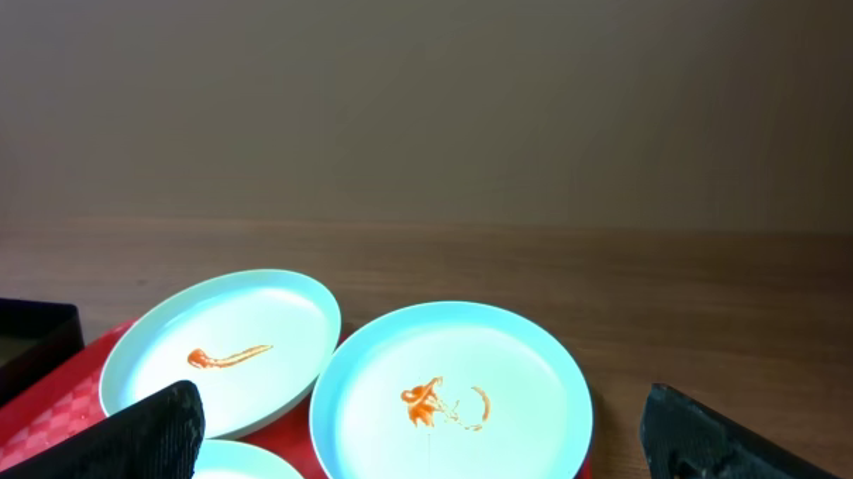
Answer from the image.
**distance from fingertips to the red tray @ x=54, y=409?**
That's about 15.2 in.

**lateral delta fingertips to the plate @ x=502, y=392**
That's 2.2 in to the right.

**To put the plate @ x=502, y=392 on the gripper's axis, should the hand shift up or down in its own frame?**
Go down.

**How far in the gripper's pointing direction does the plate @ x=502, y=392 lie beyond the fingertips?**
6.9 in from the fingertips.

